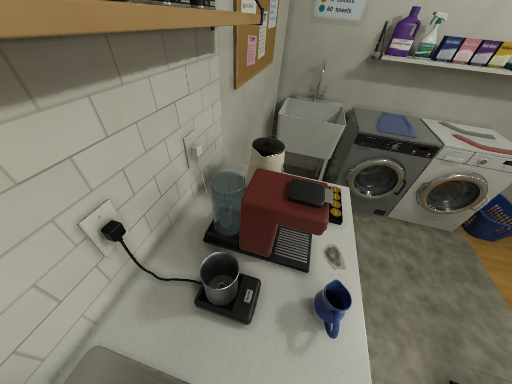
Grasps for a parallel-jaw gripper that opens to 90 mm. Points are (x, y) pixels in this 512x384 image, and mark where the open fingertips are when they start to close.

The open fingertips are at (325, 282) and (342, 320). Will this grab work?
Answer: Yes

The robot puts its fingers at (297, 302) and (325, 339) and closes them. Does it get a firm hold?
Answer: No

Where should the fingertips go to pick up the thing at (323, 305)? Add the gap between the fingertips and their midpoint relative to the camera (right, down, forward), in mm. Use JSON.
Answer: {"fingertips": [[318, 286], [346, 320]], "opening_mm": 85, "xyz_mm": [179, 260, 465]}

